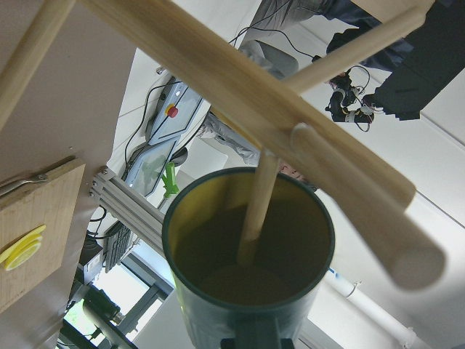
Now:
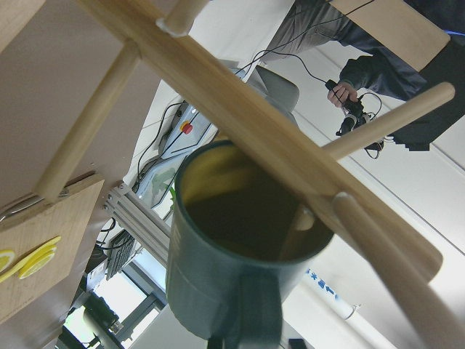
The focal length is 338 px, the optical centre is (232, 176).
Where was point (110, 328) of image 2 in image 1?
[111, 319]
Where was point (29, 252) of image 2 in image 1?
[13, 242]
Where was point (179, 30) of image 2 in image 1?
out of view
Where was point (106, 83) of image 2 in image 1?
[38, 24]
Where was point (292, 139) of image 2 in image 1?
[244, 71]
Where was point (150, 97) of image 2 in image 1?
[124, 74]
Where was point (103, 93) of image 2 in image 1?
[35, 35]
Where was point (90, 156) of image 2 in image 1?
[67, 139]
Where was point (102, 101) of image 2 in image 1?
[34, 44]
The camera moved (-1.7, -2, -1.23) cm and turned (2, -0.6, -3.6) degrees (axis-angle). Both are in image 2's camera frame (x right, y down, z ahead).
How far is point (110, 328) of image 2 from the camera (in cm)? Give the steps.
Same point in image 1: (111, 319)
Lens distortion: small
With the camera's turn undone = (111, 319) rotated by (-2, 0.6, 3.6) degrees = (104, 325)
Parallax in x = 104 - 110 = -6 px, too small to triangulate
Depth ≈ 143.9 cm
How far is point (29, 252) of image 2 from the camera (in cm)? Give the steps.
Same point in image 1: (13, 242)
Lens distortion: small
With the camera's turn undone = (13, 242) rotated by (-2, 0.6, 3.6) degrees = (12, 240)
Parallax in x = 12 - 29 = -17 px
Pixels from centre = 12 - 232 = -220 px
Depth = (focal length * move right - pixels from centre * move ahead) / parallax = (338 * (-1.7) - (-220) * (-1.23)) / (-17) = (-574.6 - 270.6) / (-17) = -845.2 / (-17) = 49.7 cm
